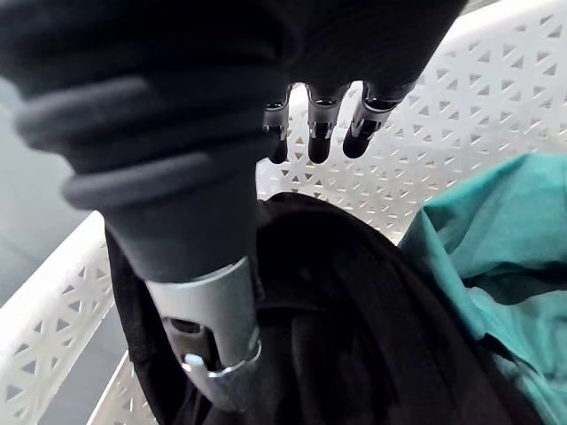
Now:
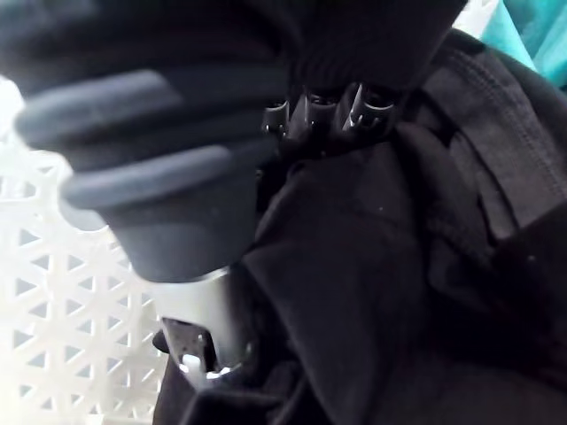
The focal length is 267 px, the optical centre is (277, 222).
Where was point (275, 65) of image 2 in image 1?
on the gripper
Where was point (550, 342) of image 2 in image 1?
out of view
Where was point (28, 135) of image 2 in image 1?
on the gripper
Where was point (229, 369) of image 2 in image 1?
moved
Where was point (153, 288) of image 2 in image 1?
on the gripper
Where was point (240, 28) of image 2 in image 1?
on the gripper
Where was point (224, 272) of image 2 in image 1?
on the gripper
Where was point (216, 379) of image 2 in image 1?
moved
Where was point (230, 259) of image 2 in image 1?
on the gripper
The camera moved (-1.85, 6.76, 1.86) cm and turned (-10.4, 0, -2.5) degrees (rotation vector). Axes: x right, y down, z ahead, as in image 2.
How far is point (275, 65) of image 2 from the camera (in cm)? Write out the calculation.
Same point in image 1: it moves with the camera, so can't triangulate
Depth: about 5.0 cm
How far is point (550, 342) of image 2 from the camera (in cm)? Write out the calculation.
Same point in image 1: out of view, so can't triangulate
Depth: about 7.4 cm
